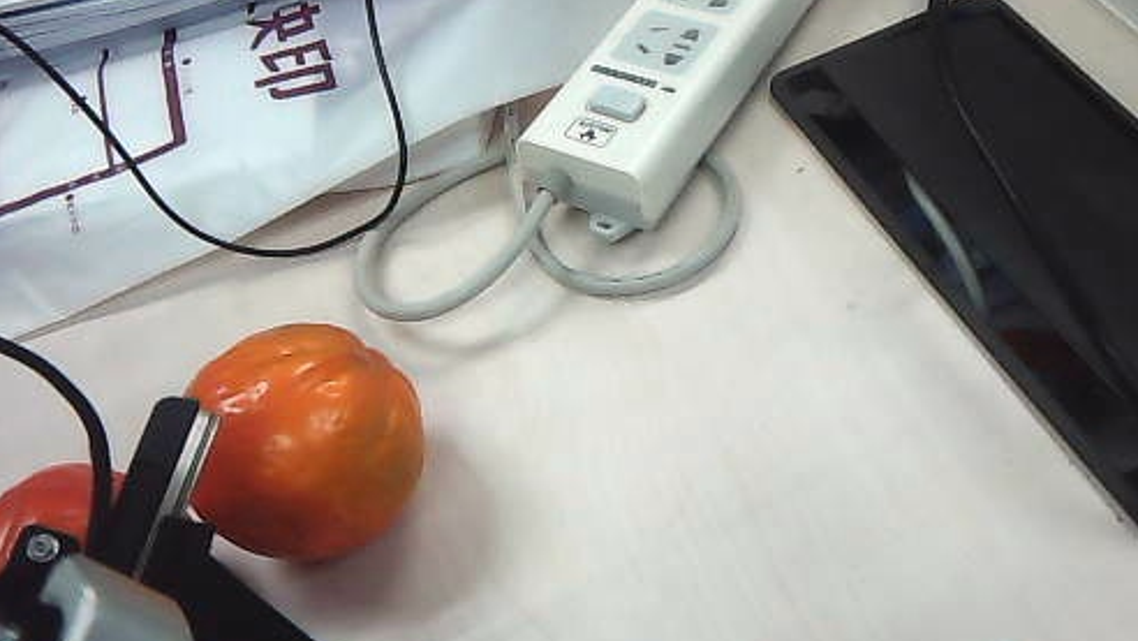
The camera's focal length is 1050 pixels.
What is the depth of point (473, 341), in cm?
41.6
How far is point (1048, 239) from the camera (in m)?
0.35
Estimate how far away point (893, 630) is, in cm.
33.0
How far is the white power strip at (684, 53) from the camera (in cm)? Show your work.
Physical span ≈ 6.2 cm
Edges: (627, 10), (745, 98)
Span in pixels = √((745 - 627)² + (98 - 10)²) = 147 px
Depth = focal length × physical span / span in pixels = 1050 × 6.2 / 147 = 44.3 cm
